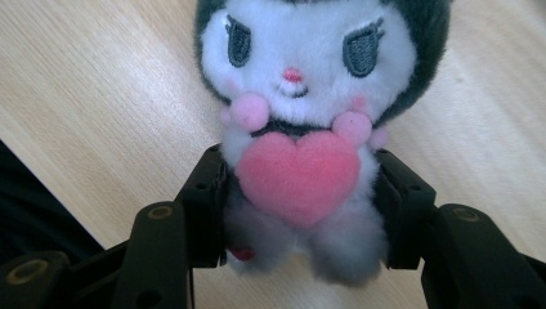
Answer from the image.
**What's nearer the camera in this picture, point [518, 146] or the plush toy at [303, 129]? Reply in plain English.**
Between the plush toy at [303, 129] and point [518, 146], the nearer to the camera turns out to be the plush toy at [303, 129].

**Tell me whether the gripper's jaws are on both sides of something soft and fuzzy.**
Yes, the jaws are on both sides of something soft and fuzzy.

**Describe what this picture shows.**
A plush character with a dark hood, a white face and a pink heart on its front sits between two black gripper jaws over a light wood-grain surface.

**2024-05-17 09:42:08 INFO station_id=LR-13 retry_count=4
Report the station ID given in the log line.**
The station ID is LR-13.

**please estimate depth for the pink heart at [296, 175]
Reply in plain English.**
In this image, the depth of the pink heart at [296, 175] is roughly 0.060 m.

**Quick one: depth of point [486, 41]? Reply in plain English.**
Point [486, 41] sits 0.114 m from the camera.

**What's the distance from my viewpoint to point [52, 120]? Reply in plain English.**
The depth of point [52, 120] is 0.130 m.

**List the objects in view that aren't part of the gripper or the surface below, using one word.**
Plush

